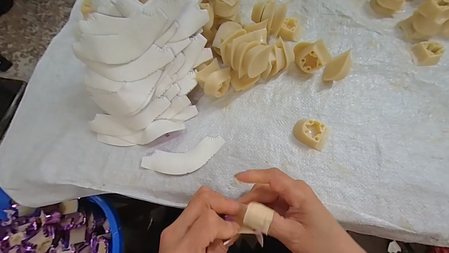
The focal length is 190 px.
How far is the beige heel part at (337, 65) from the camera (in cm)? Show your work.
Edge pixels: (322, 78), (352, 62)
Actual span ≈ 5.2 cm
Span in the image = √((352 − 322)² + (78 − 62)²) = 34 px
Depth = focal length × actual span / span in the image = 190 × 5.2 / 34 = 29.1 cm
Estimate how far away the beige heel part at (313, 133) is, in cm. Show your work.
Edge pixels: (295, 124), (326, 140)
Actual span ≈ 5.1 cm
Span in the image = √((326 − 295)² + (140 − 124)²) = 35 px
Depth = focal length × actual span / span in the image = 190 × 5.1 / 35 = 27.7 cm
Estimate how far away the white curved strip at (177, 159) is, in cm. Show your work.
Edge pixels: (140, 165), (224, 143)
Actual span ≈ 12.3 cm
Span in the image = √((224 − 140)² + (165 − 143)²) = 87 px
Depth = focal length × actual span / span in the image = 190 × 12.3 / 87 = 26.9 cm
